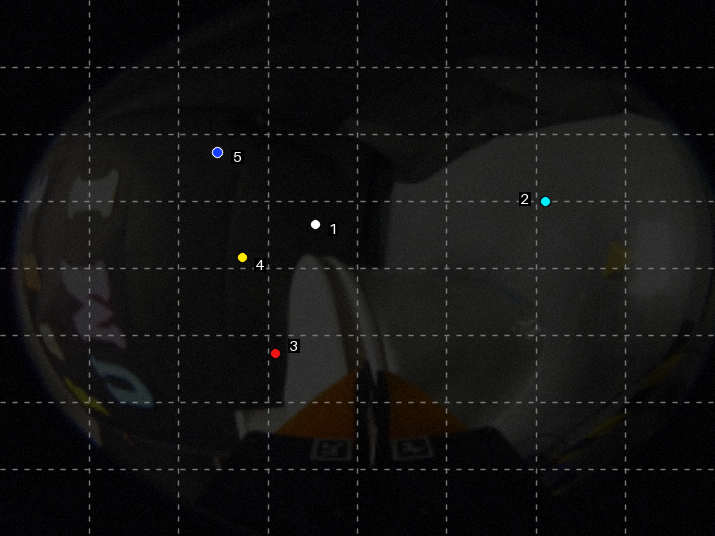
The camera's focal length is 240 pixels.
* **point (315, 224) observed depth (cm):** 70.2
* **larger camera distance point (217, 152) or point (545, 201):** point (217, 152)
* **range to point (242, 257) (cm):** 62.3
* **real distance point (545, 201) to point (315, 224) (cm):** 59.4
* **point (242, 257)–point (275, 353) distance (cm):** 36.5
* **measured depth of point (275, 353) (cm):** 71.7
